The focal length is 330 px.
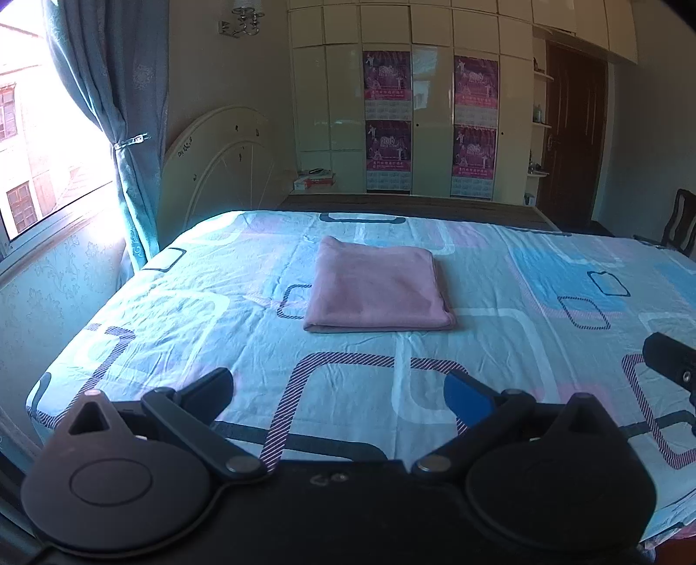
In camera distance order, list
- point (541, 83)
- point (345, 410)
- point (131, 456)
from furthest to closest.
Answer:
point (541, 83), point (345, 410), point (131, 456)

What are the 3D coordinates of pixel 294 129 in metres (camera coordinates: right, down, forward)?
(-0.402, -1.431, 2.529)

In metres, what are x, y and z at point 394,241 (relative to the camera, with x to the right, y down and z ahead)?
(0.135, -0.135, 0.800)

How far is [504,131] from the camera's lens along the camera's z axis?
7.531 feet

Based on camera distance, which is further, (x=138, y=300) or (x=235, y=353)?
(x=138, y=300)

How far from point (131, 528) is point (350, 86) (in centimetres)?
286.9

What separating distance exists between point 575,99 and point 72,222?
407.1 cm

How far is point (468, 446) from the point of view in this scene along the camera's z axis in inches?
2.59

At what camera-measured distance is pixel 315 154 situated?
267.3 cm

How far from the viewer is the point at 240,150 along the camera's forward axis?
1540mm

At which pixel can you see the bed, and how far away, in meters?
(500, 347), 0.473 meters

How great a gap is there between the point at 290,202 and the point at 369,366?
200.4 cm

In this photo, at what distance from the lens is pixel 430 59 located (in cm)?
205.0

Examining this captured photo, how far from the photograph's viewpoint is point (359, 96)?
2330 millimetres

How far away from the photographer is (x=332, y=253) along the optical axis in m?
0.647

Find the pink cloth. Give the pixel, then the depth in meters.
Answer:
(378, 284), 0.580 meters

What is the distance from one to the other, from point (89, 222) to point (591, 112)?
165.35 inches

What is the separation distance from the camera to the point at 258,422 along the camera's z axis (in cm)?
37.9

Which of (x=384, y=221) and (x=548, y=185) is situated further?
(x=548, y=185)
